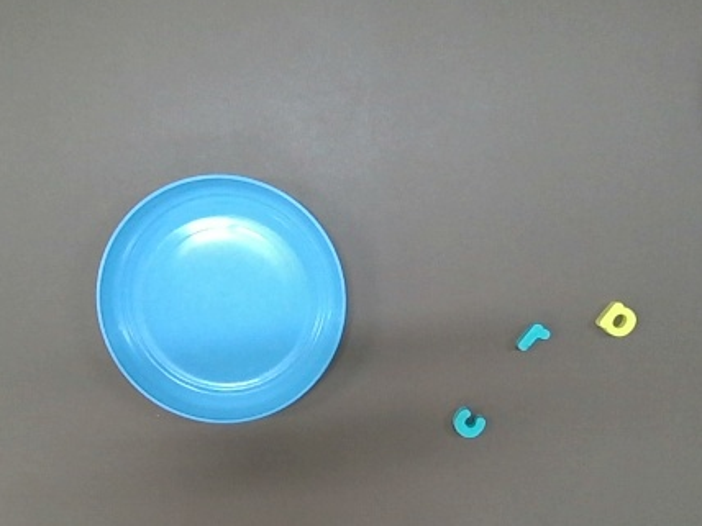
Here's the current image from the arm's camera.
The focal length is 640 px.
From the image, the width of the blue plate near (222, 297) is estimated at 7.8 in.
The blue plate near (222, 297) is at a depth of 20.4 in.
